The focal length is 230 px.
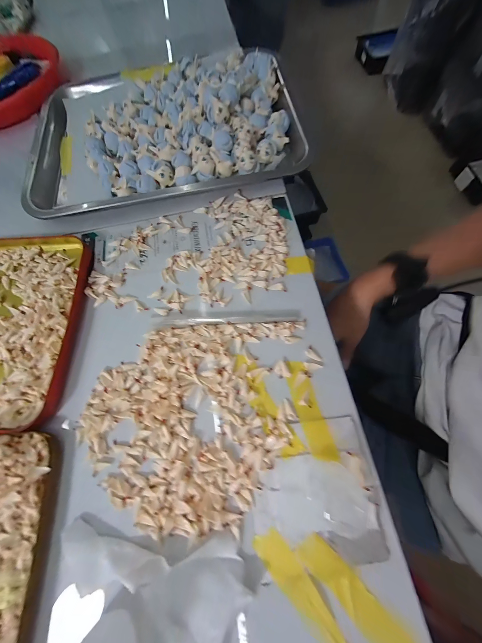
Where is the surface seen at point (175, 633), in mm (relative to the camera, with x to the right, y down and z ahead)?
(-43, 202, 147)

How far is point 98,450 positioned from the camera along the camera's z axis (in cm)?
18.9

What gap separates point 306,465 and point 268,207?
0.260m

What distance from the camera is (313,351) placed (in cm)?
20.6

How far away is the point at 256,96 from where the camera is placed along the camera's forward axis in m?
0.293

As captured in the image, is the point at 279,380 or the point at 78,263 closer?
the point at 279,380

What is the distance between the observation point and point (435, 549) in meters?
0.294

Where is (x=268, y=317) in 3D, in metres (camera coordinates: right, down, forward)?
(0.027, -0.004, 0.216)

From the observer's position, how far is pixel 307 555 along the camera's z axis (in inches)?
6.20

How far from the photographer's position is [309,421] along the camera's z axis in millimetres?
187

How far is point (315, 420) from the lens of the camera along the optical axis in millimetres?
187

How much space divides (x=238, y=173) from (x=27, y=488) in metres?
0.359

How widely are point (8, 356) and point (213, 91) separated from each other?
36.9 centimetres

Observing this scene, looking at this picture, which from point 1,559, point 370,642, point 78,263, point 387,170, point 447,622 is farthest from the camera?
point 387,170

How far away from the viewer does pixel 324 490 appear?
16.5cm

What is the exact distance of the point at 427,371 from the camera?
1.020 feet

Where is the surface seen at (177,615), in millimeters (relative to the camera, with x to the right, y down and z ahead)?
(-43, 196, 151)

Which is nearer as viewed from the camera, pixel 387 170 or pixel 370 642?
pixel 370 642

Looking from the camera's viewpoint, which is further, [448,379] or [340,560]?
[448,379]

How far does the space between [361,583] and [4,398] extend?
32.0 centimetres

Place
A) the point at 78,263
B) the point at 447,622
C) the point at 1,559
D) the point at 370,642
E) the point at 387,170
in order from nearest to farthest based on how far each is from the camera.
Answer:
the point at 370,642 < the point at 1,559 < the point at 78,263 < the point at 447,622 < the point at 387,170

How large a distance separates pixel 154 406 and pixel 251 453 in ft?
0.297

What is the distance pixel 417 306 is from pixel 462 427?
5.81 inches
